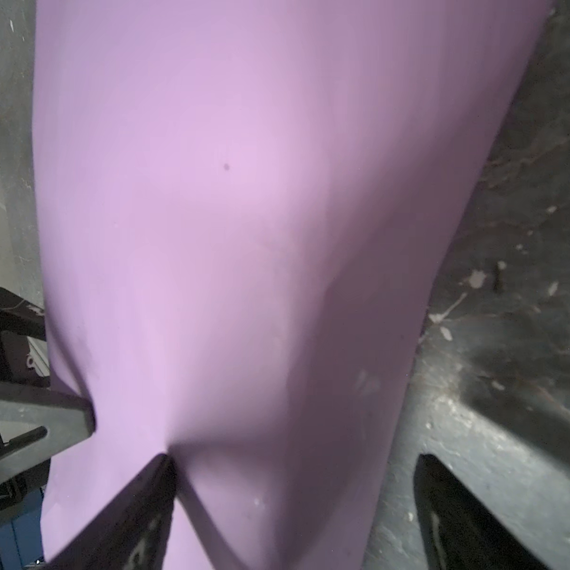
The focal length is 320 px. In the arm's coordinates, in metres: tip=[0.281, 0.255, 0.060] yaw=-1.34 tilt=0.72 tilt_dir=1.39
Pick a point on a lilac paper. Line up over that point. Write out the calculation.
Lilac paper: pixel (261, 143)
Spot straight below the gripper: (371, 393)
Offset right in the image ≈ 0.015 m, after correcting for the viewing angle (in raw pixels, the point is left of the landing spot)
Offset up in the image ≈ 0.079 m
Image right, in the arm's axes = (cos(yaw), sin(yaw)) = (cos(-1.34), sin(-1.34)) = (0.229, -0.973)
Image up, in the arm's axes = (-sin(yaw), cos(yaw)) = (0.973, 0.229)
Move = offset right × image right + offset up × image up = 0.015 × (0.229, -0.973) + 0.079 × (0.973, 0.229) = (0.080, 0.003) m
Target = tip + move = (0.281, 0.255) + (0.080, 0.003) = (0.361, 0.258) m
Distance to move = √(0.080² + 0.003²) = 0.080 m
Lined up to begin with (within 0.02 m)? 0.080 ≥ 0.02, so no
